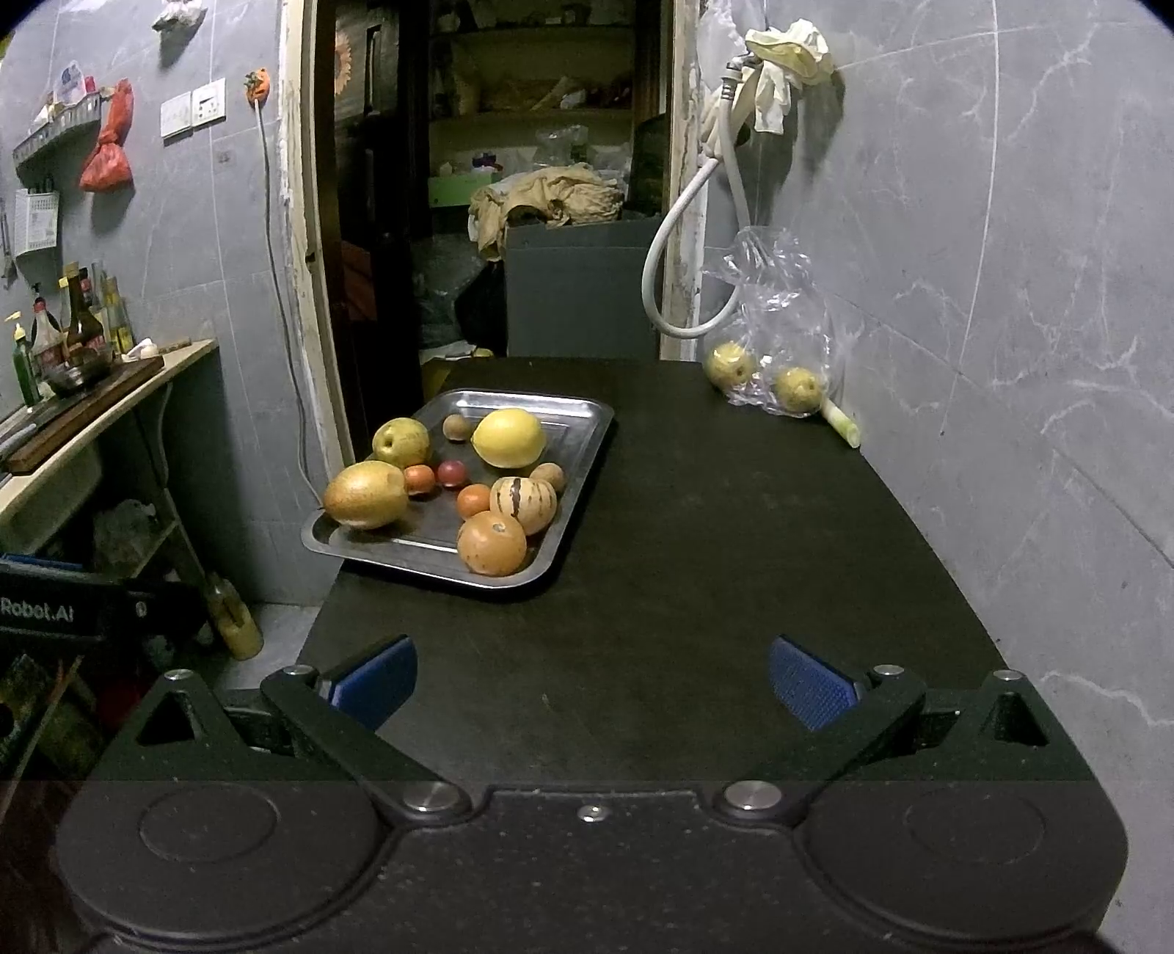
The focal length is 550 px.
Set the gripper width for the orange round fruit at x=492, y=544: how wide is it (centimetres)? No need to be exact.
5 centimetres.
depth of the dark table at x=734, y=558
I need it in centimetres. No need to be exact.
40 centimetres.
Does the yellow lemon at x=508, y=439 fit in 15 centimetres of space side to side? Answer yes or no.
Yes.
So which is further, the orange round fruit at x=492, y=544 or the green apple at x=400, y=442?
The green apple.
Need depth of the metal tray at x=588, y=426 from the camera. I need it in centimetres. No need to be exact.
57 centimetres.
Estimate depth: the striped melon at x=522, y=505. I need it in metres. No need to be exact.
0.39 metres.
